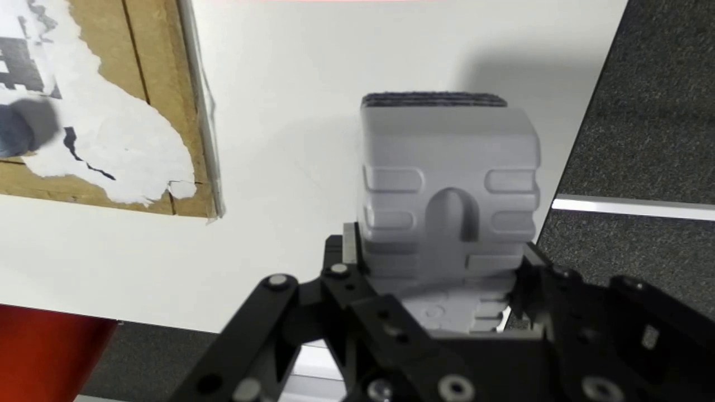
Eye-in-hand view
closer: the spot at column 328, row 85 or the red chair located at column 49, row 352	spot at column 328, row 85
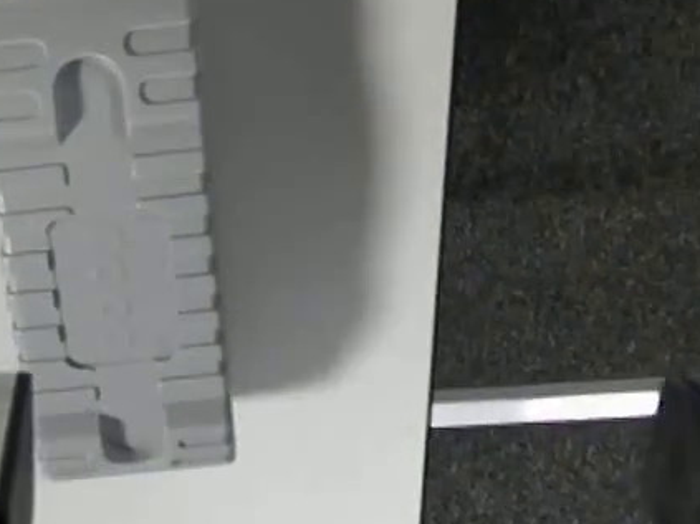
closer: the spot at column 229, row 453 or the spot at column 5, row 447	spot at column 5, row 447
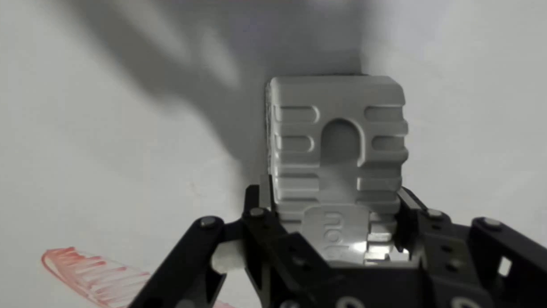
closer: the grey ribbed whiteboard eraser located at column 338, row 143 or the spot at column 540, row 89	grey ribbed whiteboard eraser located at column 338, row 143
